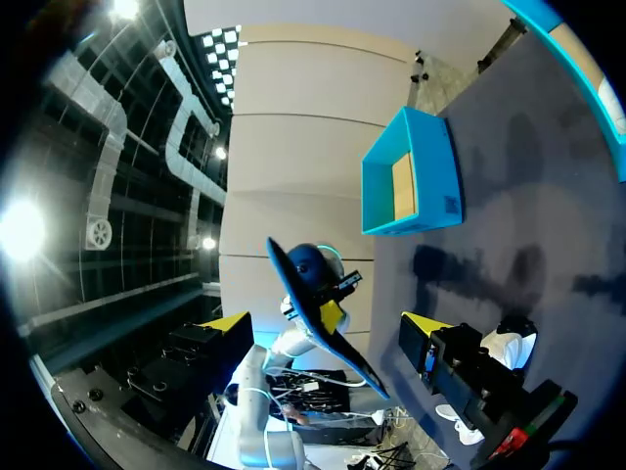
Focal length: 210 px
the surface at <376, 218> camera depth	0.77 meters
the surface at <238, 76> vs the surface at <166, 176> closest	the surface at <238, 76>
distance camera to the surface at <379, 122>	1.88 meters
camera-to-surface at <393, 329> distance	0.74 meters
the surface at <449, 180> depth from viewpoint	0.42 meters
